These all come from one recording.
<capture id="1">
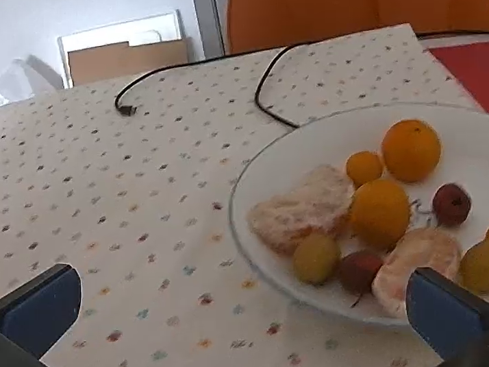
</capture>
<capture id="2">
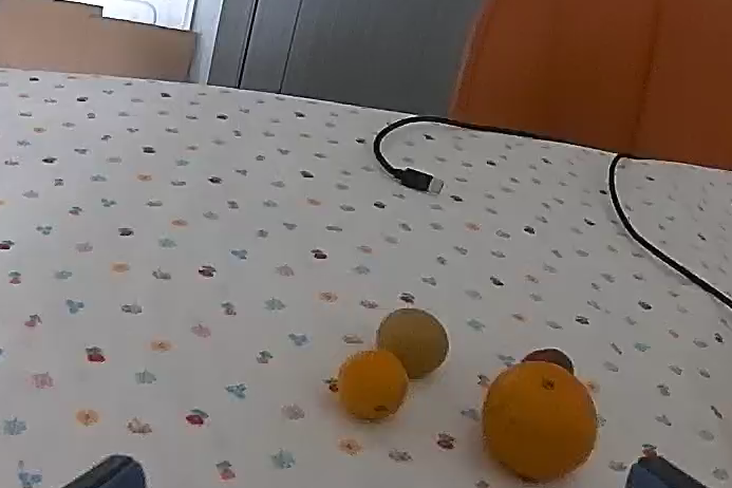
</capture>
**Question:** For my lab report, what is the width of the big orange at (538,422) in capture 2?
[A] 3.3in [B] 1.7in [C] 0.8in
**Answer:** B

